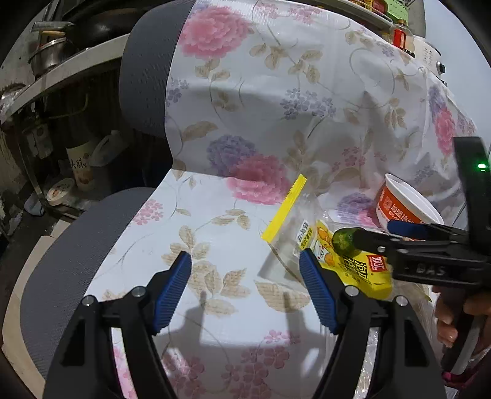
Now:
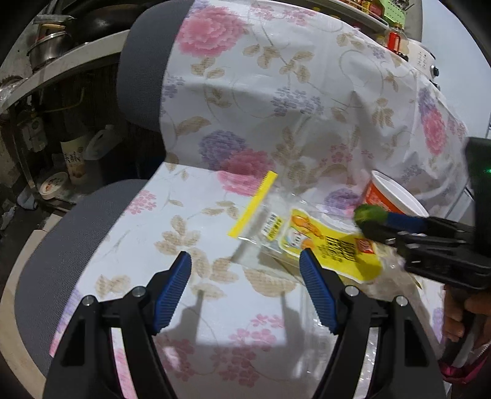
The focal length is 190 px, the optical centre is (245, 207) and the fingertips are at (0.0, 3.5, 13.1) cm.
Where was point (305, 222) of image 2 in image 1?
[325, 235]
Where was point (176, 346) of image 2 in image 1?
[187, 364]
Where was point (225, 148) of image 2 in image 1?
[233, 153]
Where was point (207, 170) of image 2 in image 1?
[216, 176]
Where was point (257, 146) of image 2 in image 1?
[267, 151]
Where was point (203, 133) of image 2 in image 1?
[210, 138]
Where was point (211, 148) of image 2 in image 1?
[220, 154]
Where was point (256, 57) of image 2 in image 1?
[263, 58]
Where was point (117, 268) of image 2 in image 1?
[124, 281]
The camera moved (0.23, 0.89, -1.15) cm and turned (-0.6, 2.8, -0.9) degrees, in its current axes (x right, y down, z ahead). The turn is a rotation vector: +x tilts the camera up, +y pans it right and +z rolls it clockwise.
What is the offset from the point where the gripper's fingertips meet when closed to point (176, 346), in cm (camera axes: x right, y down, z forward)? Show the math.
Match in image 1: (187, 364)
Lens distortion: too large to triangulate
Depth by eye ≈ 11.8 cm
Right of the camera ≈ -5.7 cm
Down from the camera ≈ 11.6 cm
From the fingertips = (right, down, depth) - fingertips = (-5.7, 11.6, 11.8) - (0.0, 3.5, 13.1) = (-5.7, 8.1, -1.3) cm
Is that point where the fingertips would close? no
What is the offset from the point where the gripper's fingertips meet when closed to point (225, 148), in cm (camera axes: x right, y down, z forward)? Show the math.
Match in image 1: (233, 153)
Lens distortion: small
With the camera's turn undone = (233, 153) rotated by (0.6, -2.8, 0.9) degrees = (224, 150)
Parallax in y = 150 - 148 = 2 px, too small to triangulate
Depth by eye ≈ 29.4 cm
Right of the camera ≈ -3.2 cm
Down from the camera ≈ -9.5 cm
From the fingertips = (right, down, depth) - fingertips = (-3.2, -9.5, 29.4) - (0.0, 3.5, 13.1) = (-3.2, -13.0, 16.3) cm
Is that point where the fingertips would close? no
